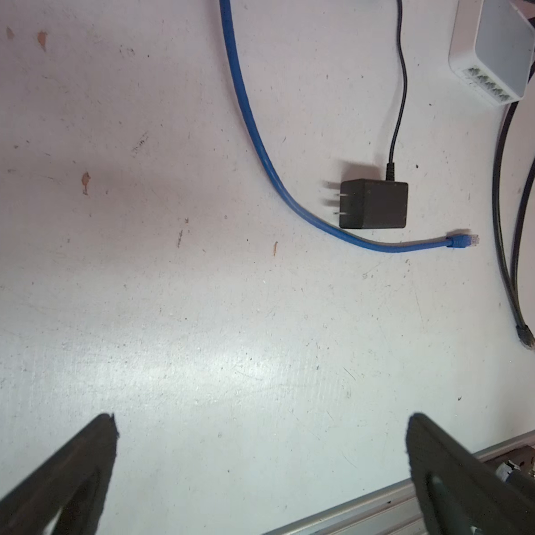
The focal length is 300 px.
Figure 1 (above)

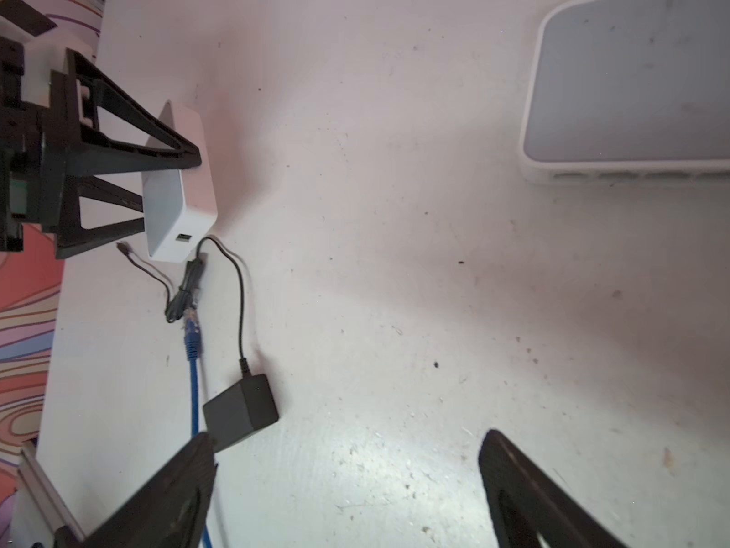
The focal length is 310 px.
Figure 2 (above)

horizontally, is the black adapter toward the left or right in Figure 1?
right
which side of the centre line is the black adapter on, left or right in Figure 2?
left
